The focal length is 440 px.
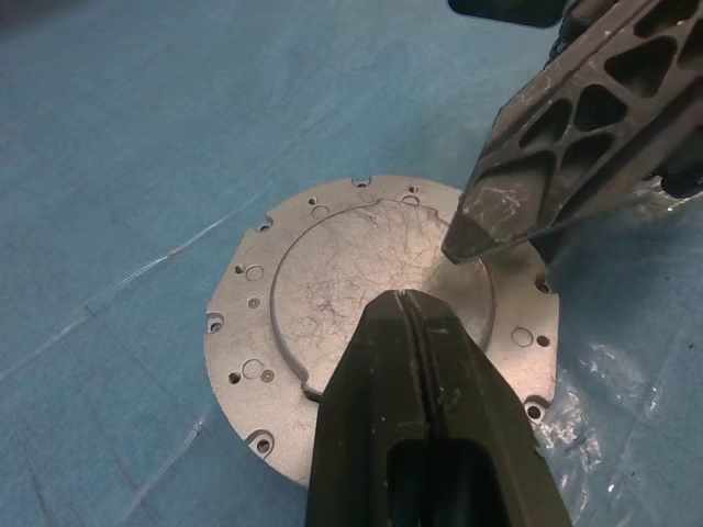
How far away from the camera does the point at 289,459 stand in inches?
3.78

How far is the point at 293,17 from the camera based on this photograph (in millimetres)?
252

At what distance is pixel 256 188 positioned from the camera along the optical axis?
0.184 meters

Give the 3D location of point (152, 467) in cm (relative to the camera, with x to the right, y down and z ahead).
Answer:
(-6.0, 5.9, 12.8)

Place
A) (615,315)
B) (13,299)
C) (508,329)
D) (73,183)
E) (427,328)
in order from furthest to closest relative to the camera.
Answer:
(73,183), (13,299), (615,315), (508,329), (427,328)

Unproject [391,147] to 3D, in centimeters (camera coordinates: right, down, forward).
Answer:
(1.7, -5.3, 19.0)

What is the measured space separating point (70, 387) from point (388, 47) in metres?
0.212

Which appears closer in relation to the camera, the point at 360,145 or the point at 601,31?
the point at 601,31

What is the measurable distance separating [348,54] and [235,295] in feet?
0.543

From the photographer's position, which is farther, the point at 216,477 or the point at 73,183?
the point at 73,183

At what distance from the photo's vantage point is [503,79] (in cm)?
21.2

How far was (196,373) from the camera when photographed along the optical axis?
0.468ft

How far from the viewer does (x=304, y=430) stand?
9.8 cm

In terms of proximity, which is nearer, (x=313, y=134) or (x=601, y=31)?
(x=601, y=31)

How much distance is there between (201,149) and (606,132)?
6.76 inches

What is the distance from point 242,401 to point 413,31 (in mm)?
218

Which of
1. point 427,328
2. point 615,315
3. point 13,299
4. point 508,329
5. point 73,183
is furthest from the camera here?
point 73,183

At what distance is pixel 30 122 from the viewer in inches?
8.76

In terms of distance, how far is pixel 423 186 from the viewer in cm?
13.6

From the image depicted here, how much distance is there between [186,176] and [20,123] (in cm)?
11.0

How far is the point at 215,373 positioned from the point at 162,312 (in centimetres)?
6.2

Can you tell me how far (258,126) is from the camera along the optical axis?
20.4 centimetres

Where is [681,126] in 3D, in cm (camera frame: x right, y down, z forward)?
(6.1, -2.7, 7.9)
